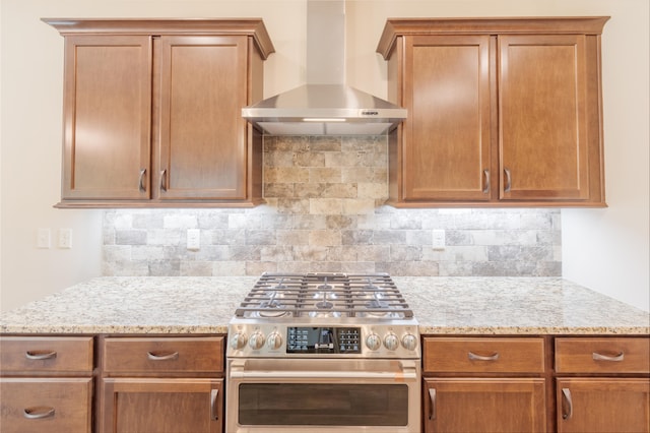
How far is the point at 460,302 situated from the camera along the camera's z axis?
1850mm

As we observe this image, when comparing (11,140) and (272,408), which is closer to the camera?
(272,408)

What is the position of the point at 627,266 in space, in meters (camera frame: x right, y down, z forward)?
(1.47, 0.24, 1.86)

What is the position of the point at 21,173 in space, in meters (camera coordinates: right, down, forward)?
(-1.84, -0.26, 2.33)

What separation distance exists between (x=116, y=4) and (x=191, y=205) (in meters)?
1.46

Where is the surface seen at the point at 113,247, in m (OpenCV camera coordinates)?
(-1.32, 0.19, 2.38)

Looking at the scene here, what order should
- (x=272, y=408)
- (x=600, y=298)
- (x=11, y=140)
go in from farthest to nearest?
(x=11, y=140), (x=600, y=298), (x=272, y=408)

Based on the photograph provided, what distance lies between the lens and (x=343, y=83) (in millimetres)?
2182

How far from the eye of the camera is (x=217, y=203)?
2.02m

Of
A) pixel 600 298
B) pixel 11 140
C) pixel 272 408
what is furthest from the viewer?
pixel 11 140

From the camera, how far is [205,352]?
1.51 meters

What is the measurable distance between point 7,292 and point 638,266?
3.49m

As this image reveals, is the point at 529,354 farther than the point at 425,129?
No

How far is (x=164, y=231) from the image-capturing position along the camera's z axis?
2.39 metres

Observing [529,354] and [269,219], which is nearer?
[529,354]

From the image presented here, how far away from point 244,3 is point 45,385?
2259mm

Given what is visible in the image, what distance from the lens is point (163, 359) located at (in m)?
1.51

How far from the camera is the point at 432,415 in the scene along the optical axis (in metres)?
1.50

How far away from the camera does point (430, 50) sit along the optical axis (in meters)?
2.00

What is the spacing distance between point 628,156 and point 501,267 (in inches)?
34.6

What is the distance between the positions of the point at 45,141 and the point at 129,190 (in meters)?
0.82

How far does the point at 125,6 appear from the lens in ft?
7.88

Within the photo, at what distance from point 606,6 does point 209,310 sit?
2580mm
